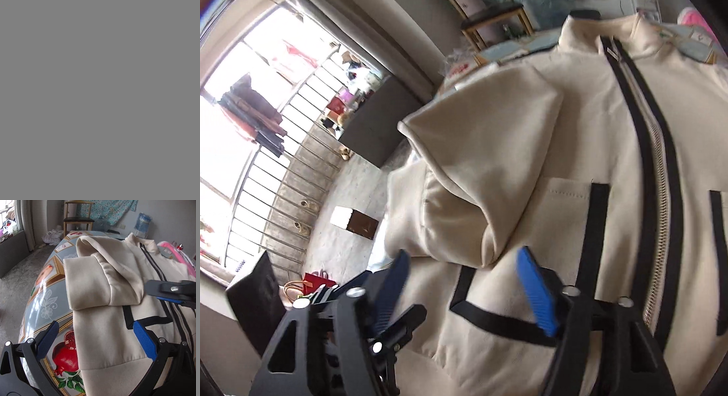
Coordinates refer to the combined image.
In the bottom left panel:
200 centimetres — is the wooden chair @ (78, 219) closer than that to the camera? Yes
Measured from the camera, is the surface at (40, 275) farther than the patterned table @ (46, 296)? Yes
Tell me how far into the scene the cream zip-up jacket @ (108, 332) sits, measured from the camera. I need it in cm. 12.9
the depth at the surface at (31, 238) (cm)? 87.1
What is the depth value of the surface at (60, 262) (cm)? 21.9
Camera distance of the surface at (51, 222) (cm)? 97.2
